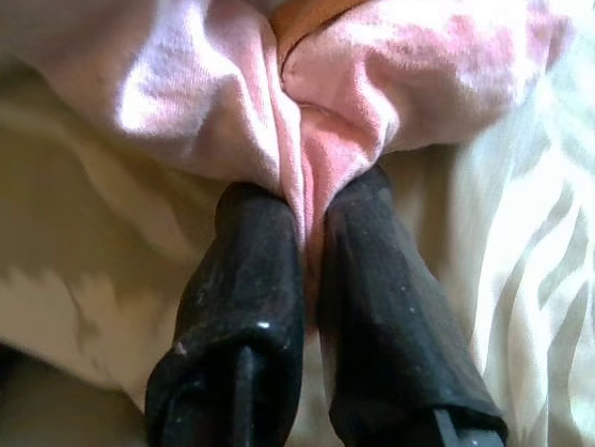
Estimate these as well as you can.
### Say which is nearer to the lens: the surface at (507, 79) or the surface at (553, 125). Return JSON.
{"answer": "surface at (507, 79)"}

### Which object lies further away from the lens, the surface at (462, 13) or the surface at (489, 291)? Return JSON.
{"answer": "surface at (489, 291)"}

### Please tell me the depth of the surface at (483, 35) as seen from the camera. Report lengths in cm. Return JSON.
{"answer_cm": 8.2}

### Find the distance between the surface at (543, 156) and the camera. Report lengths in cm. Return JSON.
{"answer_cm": 13.5}

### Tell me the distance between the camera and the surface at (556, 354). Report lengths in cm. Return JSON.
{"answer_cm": 14.4}

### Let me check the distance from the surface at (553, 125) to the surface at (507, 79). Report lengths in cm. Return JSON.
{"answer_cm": 5.7}

